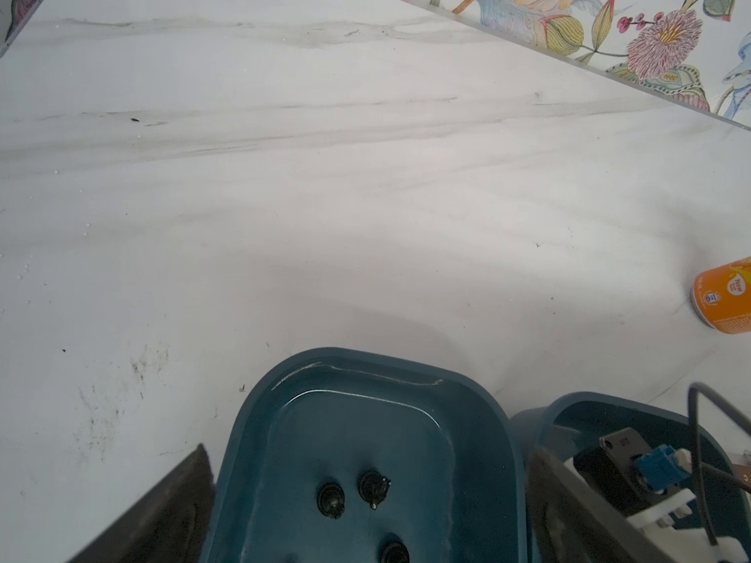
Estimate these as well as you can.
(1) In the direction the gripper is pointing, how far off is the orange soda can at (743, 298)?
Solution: 20.9 cm
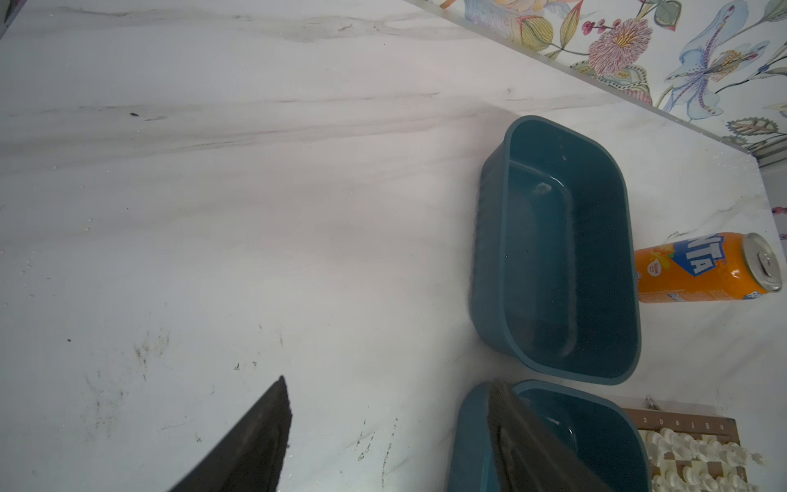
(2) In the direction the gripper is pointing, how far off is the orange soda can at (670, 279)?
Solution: 19.7 cm
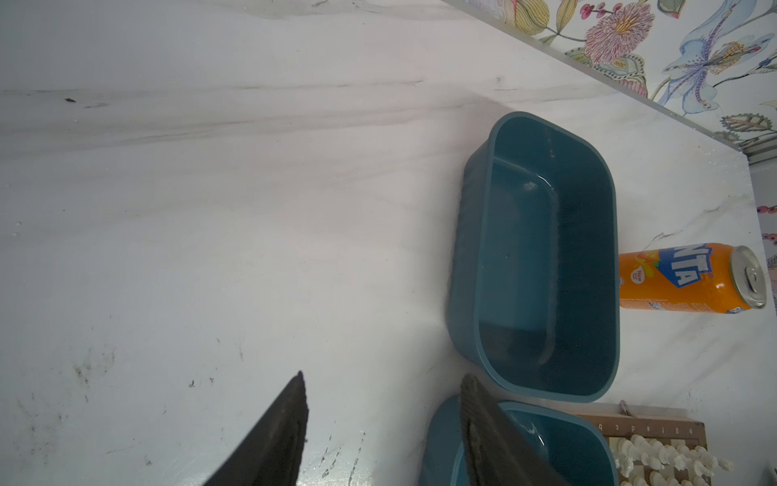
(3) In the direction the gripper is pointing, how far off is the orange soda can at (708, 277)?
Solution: 15.2 cm
